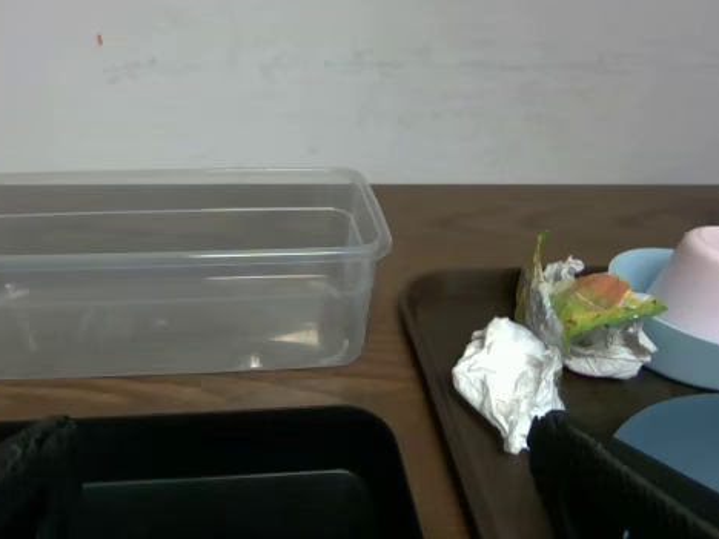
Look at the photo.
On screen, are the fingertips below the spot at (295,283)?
yes

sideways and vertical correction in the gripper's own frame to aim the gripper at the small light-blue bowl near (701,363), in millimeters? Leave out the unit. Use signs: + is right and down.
(244, 115)

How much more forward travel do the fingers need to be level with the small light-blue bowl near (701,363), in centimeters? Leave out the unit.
17.4

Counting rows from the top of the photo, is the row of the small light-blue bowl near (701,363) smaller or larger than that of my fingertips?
smaller

